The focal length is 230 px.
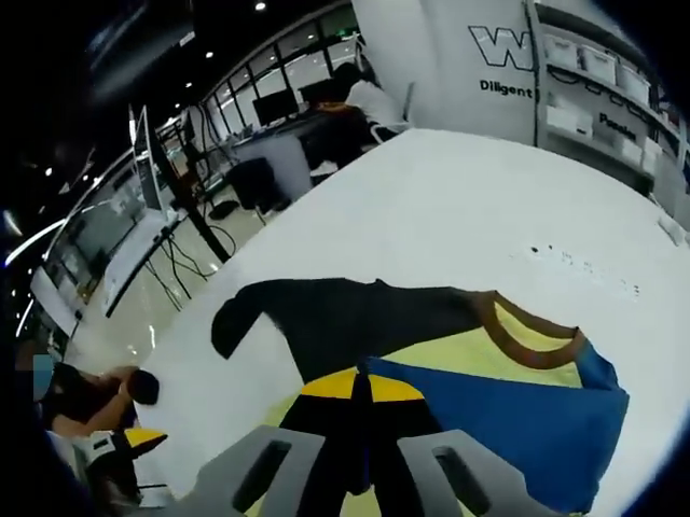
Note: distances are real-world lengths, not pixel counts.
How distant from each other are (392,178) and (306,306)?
359 mm

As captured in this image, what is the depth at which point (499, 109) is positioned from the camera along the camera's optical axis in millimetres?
1458

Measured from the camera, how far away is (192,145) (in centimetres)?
180.2

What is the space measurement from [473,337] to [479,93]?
243.1 centimetres

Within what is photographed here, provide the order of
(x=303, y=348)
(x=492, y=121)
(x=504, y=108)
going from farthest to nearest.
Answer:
(x=492, y=121) > (x=504, y=108) > (x=303, y=348)

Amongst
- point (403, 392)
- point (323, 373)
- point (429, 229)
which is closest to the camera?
point (403, 392)

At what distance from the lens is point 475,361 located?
0.597ft

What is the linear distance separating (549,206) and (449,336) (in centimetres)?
35.3

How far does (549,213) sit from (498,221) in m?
0.127

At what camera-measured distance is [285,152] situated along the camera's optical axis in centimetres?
177.1

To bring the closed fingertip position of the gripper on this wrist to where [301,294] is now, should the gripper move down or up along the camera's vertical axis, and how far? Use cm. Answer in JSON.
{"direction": "up", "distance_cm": 2.7}

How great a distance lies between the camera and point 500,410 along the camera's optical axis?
0.450ft

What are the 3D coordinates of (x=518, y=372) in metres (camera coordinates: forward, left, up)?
(0.160, -0.151, -0.096)

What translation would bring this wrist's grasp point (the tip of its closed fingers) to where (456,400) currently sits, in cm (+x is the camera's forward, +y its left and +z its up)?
(3.0, -7.3, -5.5)

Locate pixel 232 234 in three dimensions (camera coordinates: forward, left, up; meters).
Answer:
(2.093, 1.303, 0.378)

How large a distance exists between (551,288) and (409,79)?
7.700 feet

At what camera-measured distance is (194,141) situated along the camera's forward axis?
1801 mm

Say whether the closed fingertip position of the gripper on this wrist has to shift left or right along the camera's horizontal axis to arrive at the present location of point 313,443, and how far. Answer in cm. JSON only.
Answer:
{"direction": "left", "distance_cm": 2.5}

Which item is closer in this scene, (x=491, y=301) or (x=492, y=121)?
(x=491, y=301)

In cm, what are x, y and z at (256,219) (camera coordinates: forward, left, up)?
(216.9, 106.1, 53.7)

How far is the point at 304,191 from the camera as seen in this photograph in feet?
6.562

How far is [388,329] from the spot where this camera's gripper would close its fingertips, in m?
0.104

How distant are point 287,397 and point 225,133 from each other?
6559 millimetres

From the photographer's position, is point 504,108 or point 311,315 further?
point 504,108

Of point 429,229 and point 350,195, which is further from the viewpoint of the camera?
point 350,195

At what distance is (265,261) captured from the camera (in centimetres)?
36.6

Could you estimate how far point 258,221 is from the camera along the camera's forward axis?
2120 mm
